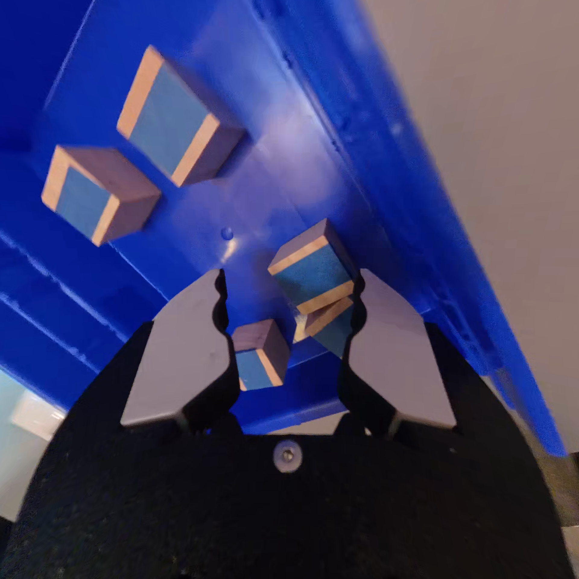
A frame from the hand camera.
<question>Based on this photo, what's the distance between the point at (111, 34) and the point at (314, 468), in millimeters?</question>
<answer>~218 millimeters.</answer>
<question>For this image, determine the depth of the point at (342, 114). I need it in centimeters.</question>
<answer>~7.9 centimeters.</answer>
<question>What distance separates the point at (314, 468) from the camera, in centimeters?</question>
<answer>~4.7 centimeters.</answer>
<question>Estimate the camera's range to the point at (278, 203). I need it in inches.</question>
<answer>~6.3 inches.</answer>
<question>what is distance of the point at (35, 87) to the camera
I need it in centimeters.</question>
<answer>~14.4 centimeters.</answer>
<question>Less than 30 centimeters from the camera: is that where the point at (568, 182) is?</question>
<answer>Yes.</answer>
